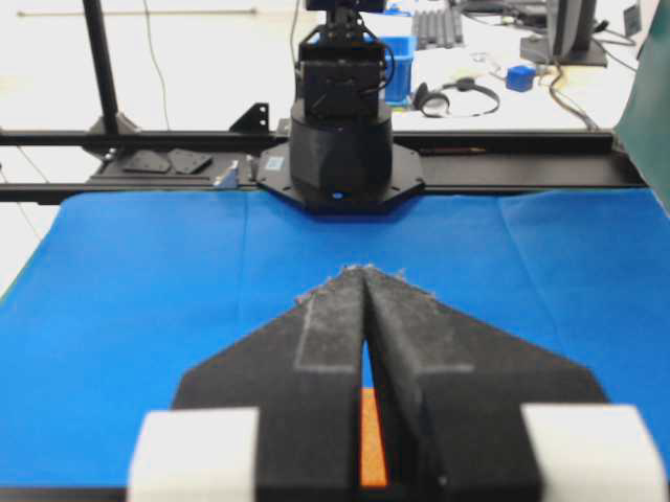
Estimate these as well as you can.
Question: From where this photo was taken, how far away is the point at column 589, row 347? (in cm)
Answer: Its depth is about 55.3 centimetres.

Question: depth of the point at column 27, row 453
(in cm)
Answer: Approximately 45.7 centimetres.

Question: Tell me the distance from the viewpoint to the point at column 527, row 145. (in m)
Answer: It's 0.843 metres away.

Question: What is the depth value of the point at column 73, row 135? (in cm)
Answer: 87.5 centimetres.

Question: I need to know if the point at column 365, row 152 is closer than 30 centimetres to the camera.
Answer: no

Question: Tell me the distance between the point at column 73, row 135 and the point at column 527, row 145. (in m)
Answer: Estimated: 0.575 metres.

